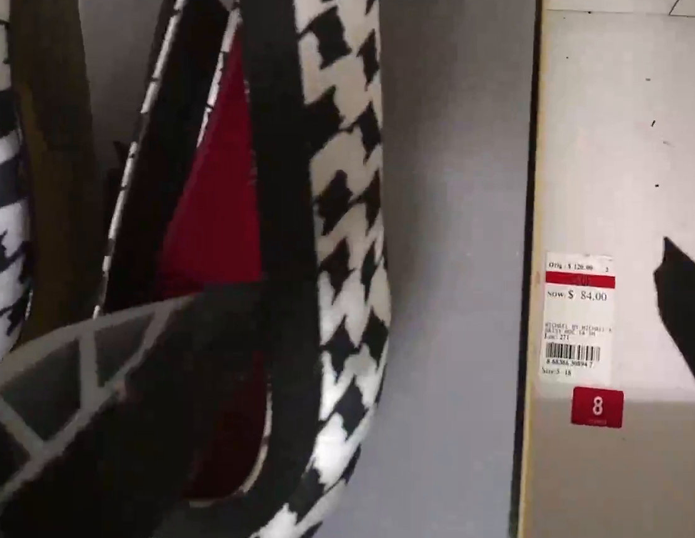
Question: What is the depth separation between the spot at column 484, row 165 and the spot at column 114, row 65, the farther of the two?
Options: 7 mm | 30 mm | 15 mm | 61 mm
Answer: 30 mm

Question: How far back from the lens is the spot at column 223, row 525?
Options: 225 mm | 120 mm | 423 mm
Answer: 120 mm

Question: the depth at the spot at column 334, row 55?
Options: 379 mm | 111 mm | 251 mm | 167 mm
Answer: 111 mm

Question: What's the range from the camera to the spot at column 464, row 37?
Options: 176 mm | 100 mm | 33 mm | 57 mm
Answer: 176 mm

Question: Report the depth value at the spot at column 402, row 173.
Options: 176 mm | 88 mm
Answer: 176 mm

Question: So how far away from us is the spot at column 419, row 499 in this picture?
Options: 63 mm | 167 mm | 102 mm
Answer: 167 mm

